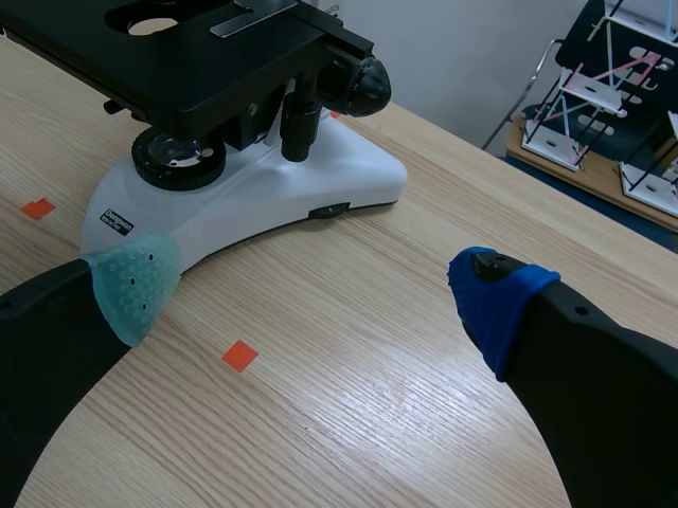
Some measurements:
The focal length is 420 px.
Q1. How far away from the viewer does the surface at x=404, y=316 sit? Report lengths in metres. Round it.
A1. 0.36

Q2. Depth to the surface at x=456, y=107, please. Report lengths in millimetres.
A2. 1367

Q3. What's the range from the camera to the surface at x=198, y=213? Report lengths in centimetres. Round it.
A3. 29

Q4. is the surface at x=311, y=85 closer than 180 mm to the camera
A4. no

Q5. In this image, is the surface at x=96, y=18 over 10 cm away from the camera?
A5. yes

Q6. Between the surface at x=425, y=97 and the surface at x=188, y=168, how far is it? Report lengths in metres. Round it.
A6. 1.23

